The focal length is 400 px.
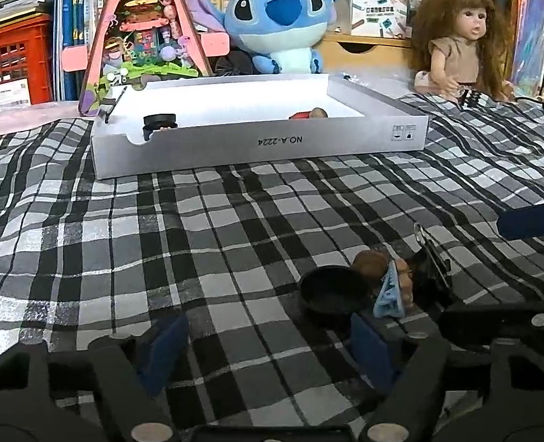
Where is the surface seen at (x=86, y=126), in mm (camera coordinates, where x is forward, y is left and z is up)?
(406, 206, 105)

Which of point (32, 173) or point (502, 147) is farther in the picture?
point (502, 147)

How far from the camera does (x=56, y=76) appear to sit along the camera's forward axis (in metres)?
0.514

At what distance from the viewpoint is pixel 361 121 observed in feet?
1.104

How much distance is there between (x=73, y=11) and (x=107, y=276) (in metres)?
0.488

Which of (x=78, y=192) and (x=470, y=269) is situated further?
(x=78, y=192)

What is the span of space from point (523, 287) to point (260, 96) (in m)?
0.402

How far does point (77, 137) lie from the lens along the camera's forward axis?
1.199 ft

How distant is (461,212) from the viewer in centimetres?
26.3

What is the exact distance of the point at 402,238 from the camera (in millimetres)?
237

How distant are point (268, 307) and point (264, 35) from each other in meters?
0.424

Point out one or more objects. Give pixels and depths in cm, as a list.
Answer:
- blue plush [275, 20]: 48.2 cm
- black binder clip [431, 268]: 19.6 cm
- black round lid [331, 291]: 18.6 cm
- brown bead [369, 264]: 19.3 cm
- white box [258, 143]: 31.7 cm
- doll [458, 36]: 58.5 cm

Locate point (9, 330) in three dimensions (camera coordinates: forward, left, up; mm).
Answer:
(147, 117, -49)

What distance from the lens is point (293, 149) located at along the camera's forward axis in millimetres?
329

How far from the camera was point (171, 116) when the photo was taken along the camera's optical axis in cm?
39.1

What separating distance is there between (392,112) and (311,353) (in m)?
0.331

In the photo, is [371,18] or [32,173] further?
[371,18]

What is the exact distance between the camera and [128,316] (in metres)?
0.174
